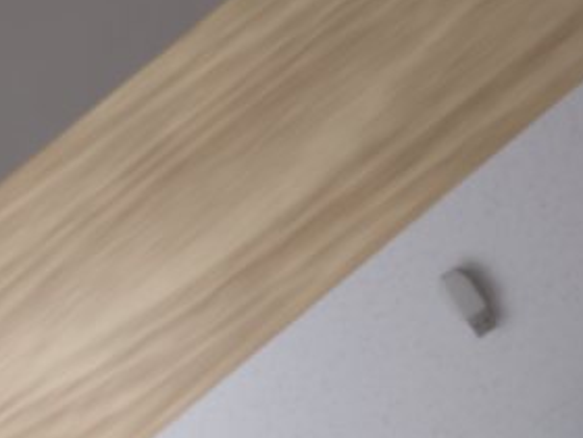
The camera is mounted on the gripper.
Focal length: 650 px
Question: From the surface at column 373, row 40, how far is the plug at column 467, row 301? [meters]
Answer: roughly 0.132 meters

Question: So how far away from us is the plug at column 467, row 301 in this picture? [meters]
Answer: roughly 0.302 meters

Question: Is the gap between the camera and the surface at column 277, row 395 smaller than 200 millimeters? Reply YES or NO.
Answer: NO

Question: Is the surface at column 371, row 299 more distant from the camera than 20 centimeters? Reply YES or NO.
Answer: YES

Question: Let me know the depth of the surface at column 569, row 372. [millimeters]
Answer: roughly 307 millimeters

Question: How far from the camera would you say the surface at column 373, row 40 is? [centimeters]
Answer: roughly 31.2 centimeters

